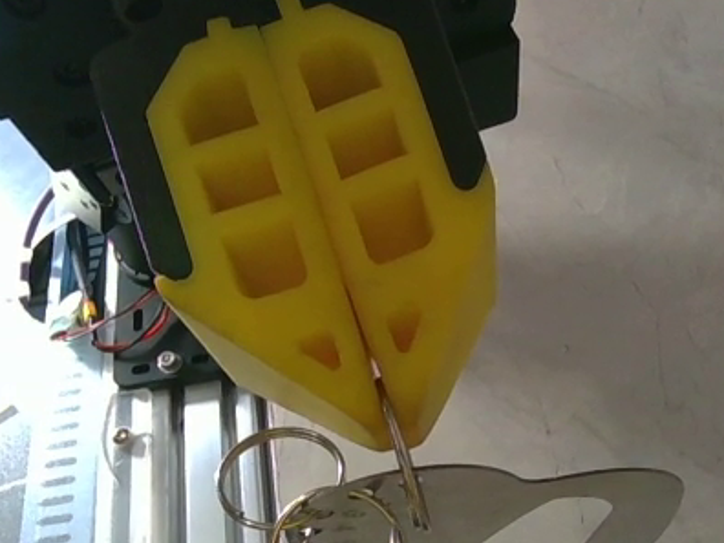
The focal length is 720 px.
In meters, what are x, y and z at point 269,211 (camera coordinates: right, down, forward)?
(-0.013, -0.008, 0.103)

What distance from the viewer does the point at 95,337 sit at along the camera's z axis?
0.433 metres

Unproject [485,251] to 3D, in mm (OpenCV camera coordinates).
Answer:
(18, -3, 106)

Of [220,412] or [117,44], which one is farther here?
[220,412]

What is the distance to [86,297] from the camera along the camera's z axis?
0.456 metres

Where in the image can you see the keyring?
[406, 474]

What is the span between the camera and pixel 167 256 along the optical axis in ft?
0.337

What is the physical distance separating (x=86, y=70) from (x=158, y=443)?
0.308 m

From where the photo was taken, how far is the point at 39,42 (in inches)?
4.82

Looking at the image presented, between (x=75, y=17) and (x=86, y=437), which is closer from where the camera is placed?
(x=75, y=17)

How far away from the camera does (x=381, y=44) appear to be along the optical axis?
109 mm

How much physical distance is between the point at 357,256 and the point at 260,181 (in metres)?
0.019

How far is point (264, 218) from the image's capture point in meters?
0.103

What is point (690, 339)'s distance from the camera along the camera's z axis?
0.406 m

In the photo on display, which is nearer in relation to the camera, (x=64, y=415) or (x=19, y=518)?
(x=19, y=518)

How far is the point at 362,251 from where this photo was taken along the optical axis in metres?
0.102

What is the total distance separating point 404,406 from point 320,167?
0.036 metres
